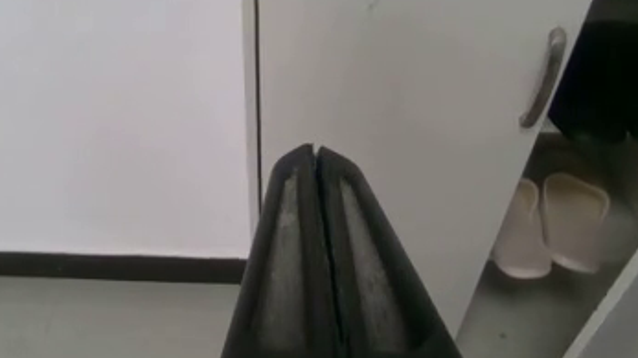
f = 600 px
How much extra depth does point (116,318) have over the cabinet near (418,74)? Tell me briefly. My estimate is 22.4in.
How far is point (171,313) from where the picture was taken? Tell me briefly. Estimated at 42.7in.
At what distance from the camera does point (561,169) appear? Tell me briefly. That's 34.4in.
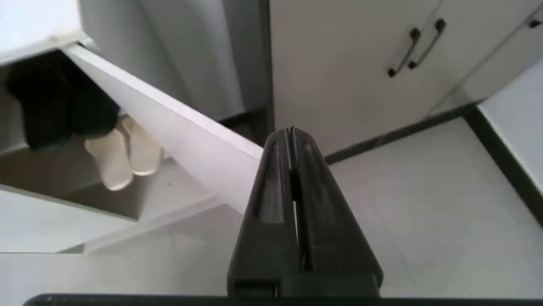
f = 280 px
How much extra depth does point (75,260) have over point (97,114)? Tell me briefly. My estimate is 21.8in.
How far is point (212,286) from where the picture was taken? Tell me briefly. Estimated at 37.5in.
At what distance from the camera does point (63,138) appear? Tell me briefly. That's 18.6in.
